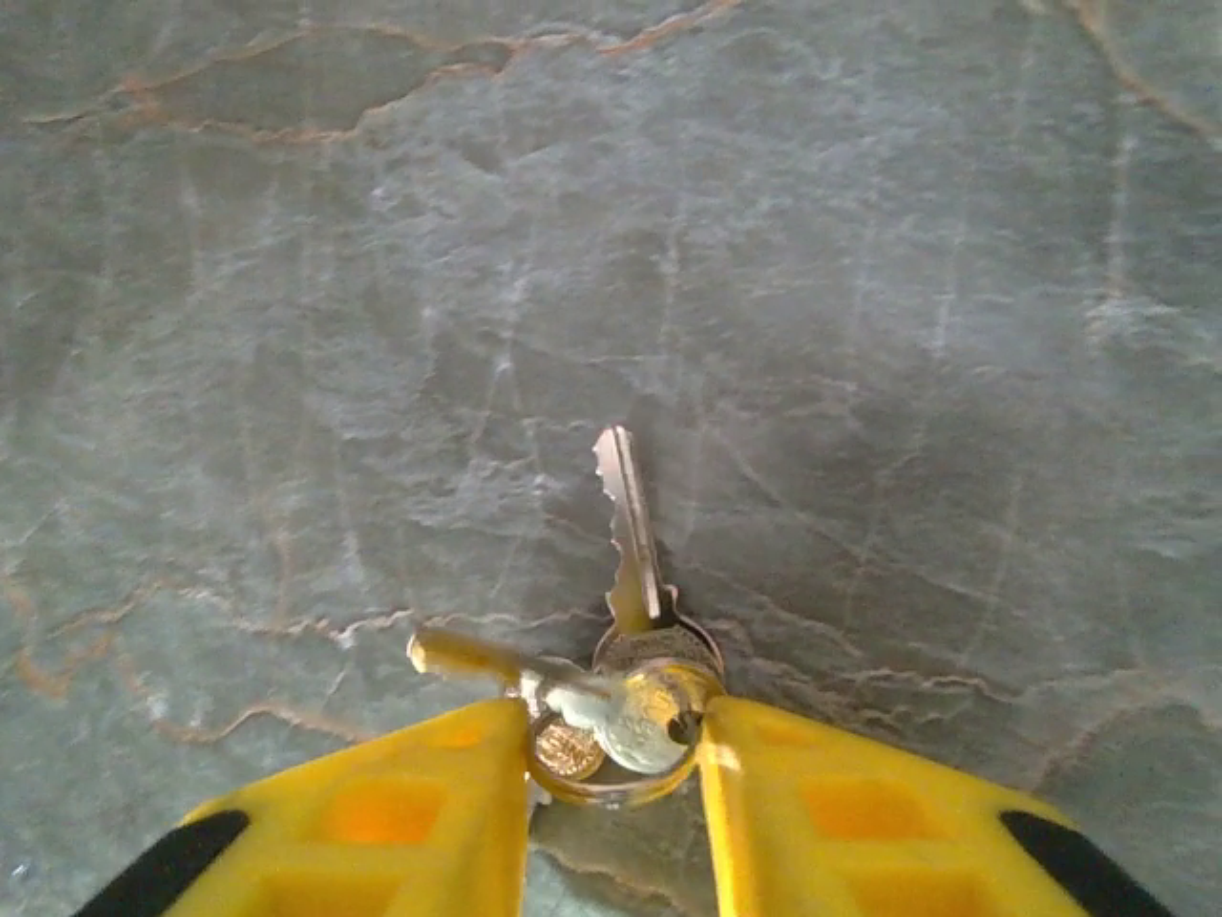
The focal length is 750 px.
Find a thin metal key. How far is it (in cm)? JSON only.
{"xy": [638, 600], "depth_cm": 9.6}
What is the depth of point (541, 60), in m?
0.103
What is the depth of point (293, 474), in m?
0.114
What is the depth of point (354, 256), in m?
0.112
